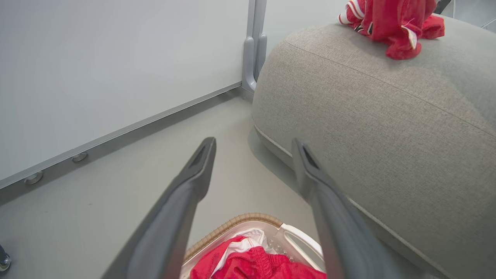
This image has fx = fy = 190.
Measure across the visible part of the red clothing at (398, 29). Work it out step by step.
Physical size ≈ 16.2 cm
Opposite edges: (354, 29), (444, 29)
Size in the image = 444 - 354 = 90 px
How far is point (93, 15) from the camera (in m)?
0.33
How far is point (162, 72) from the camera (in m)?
0.48
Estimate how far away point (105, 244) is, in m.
0.35
